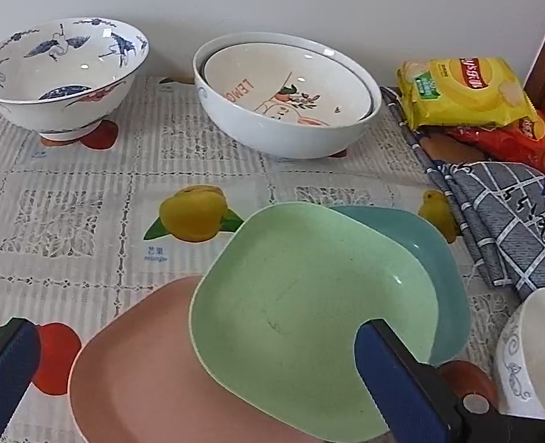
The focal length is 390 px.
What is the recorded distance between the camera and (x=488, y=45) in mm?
518

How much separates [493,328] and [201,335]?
10.64 inches

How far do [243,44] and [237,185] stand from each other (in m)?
0.190

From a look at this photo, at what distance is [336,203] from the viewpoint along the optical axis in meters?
0.346

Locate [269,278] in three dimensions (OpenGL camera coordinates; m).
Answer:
(-0.002, -0.037, -0.248)

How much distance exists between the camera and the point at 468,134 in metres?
0.459

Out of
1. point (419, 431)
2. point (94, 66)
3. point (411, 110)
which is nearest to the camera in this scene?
point (419, 431)

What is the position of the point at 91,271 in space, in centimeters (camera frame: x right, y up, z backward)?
(-13.2, -3.8, -26.1)

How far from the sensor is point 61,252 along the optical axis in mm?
264

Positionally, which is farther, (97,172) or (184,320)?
(97,172)

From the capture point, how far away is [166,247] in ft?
0.944

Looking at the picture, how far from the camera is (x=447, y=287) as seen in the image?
0.299 metres

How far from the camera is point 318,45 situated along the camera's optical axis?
43.5cm

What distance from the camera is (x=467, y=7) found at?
463 mm

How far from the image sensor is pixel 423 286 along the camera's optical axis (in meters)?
0.242

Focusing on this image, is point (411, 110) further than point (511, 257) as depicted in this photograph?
Yes

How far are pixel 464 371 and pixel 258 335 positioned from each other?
0.518 ft

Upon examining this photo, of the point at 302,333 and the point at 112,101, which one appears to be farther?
the point at 112,101

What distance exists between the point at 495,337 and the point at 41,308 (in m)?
0.378

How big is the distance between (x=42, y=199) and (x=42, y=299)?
0.100 metres

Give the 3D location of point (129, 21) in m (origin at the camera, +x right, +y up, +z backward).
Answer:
(-0.162, 0.241, -0.394)

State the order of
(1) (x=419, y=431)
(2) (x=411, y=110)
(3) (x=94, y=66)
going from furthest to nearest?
(2) (x=411, y=110) → (3) (x=94, y=66) → (1) (x=419, y=431)

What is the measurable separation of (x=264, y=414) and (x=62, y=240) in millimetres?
199
